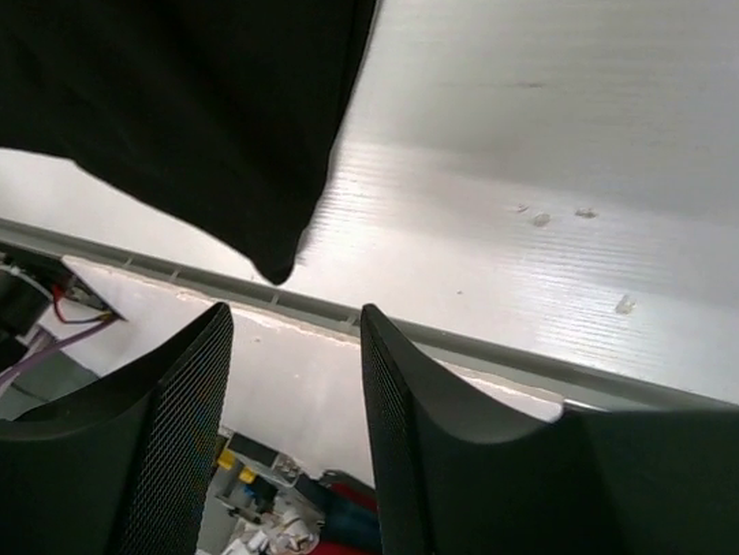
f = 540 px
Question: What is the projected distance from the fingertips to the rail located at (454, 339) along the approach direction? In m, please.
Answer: 0.063 m from the fingertips.

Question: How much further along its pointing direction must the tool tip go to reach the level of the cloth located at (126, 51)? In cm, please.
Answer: 10.7 cm or so.

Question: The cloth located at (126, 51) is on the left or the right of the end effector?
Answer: It's left for the cloth located at (126, 51).

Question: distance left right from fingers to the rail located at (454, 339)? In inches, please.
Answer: 3.1 in to the right, approximately.

